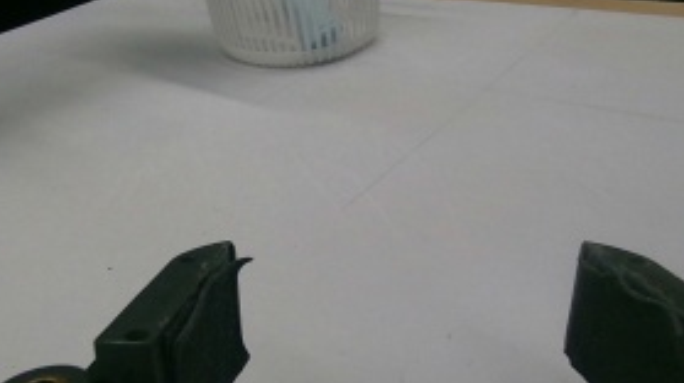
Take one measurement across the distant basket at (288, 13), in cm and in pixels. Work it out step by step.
Actual size ≈ 11.6 cm
Opposite edges: (212, 19), (378, 19)
Size in the image = 378 - 212 = 166 px
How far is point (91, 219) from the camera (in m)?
0.251
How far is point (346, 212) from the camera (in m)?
0.233
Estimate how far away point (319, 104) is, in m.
0.316
